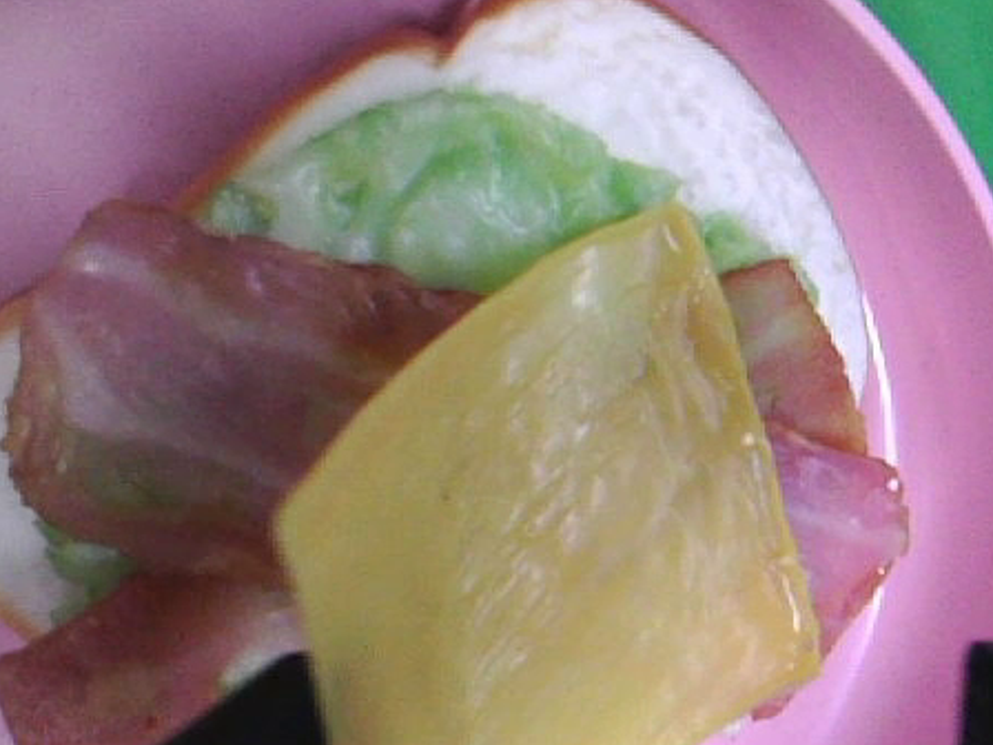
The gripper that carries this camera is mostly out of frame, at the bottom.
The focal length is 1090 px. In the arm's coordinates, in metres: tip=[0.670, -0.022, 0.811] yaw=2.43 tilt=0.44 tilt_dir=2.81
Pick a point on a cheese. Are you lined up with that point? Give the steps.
Cheese: at (555, 597)
Going straight down, the gripper lands at: (560, 636)
Gap right in the picture ~ 0.000 m
Gap up in the picture ~ 0.005 m
Picture right, in the arm's axes = (cos(yaw), sin(yaw)) = (cos(2.43), sin(2.43)) = (-0.757, 0.653)
Picture up, in the arm's axes = (-sin(yaw), cos(yaw)) = (-0.653, -0.757)
Move = gap right * picture right + gap up * picture up = 0.000 * (-0.757, 0.653) + 0.005 * (-0.653, -0.757) = (-0.003, -0.004) m
Goal = tip + move = (0.670, -0.022) + (-0.003, -0.004) = (0.667, -0.026) m
Length of the move = sqrt((-0.003)**2 + (-0.004)**2) = 0.005 m
Lined up (within 0.02 m)? 0.005 < 0.02, so yes
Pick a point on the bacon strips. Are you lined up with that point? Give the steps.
Bacon strips: at (187, 386)
Going straight down, the gripper lands at: (560, 636)
Gap right in the picture ~ -0.043 m
Gap up in the picture ~ 0.033 m
Picture right, in the arm's axes = (cos(yaw), sin(yaw)) = (cos(2.43), sin(2.43)) = (-0.757, 0.653)
Picture up, in the arm's axes = (-sin(yaw), cos(yaw)) = (-0.653, -0.757)
Move = gap right * picture right + gap up * picture up = -0.043 * (-0.757, 0.653) + 0.033 * (-0.653, -0.757) = (0.011, -0.053) m
Goal = tip + move = (0.670, -0.022) + (0.011, -0.053) = (0.681, -0.075) m
Length of the move = sqrt(0.011**2 + (-0.053)**2) = 0.054 m
Lined up (within 0.02 m)? 0.054 >= 0.02, so no
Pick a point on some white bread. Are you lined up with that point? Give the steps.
White bread: at (641, 89)
Going straight down, the gripper lands at: (560, 636)
Gap right in the picture ~ 0.021 m
Gap up in the picture ~ 0.072 m
Picture right, in the arm's axes = (cos(yaw), sin(yaw)) = (cos(2.43), sin(2.43)) = (-0.757, 0.653)
Picture up, in the arm's axes = (-sin(yaw), cos(yaw)) = (-0.653, -0.757)
Move = gap right * picture right + gap up * picture up = 0.021 * (-0.757, 0.653) + 0.072 * (-0.653, -0.757) = (-0.063, -0.041) m
Goal = tip + move = (0.670, -0.022) + (-0.063, -0.041) = (0.607, -0.063) m
Length of the move = sqrt((-0.063)**2 + (-0.041)**2) = 0.075 m
Lined up (within 0.02 m)? 0.075 >= 0.02, so no
